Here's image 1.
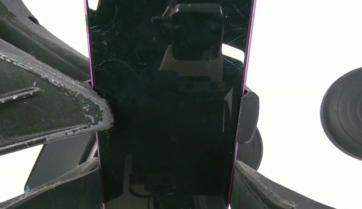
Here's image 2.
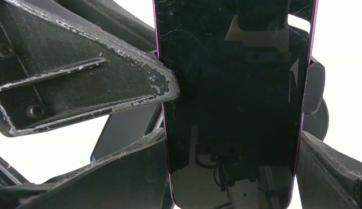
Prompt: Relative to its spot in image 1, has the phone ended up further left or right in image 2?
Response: right

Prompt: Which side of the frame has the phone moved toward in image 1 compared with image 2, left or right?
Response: left

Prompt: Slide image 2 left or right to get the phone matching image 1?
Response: left

